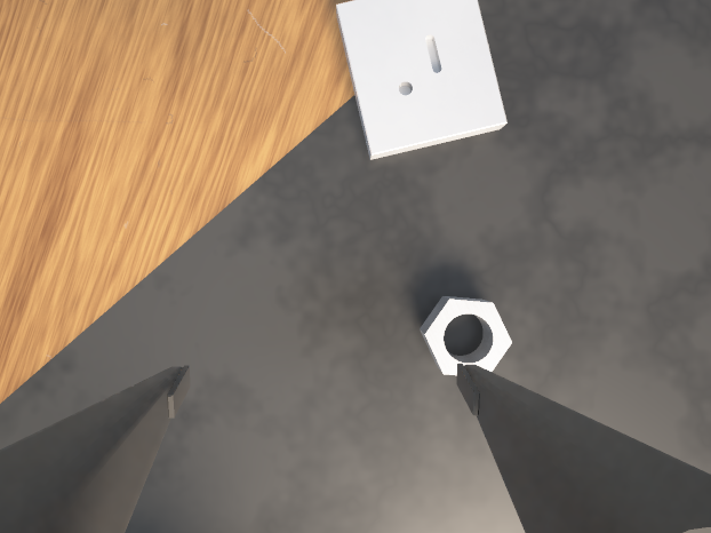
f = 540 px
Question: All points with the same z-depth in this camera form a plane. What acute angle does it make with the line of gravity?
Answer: 88 degrees

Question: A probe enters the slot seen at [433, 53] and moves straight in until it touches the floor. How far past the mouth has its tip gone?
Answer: 0.2 inches

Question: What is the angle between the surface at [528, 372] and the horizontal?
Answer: 0 degrees

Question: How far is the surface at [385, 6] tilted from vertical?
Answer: 90 degrees

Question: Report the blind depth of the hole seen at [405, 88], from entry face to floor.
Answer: 0.2 inches

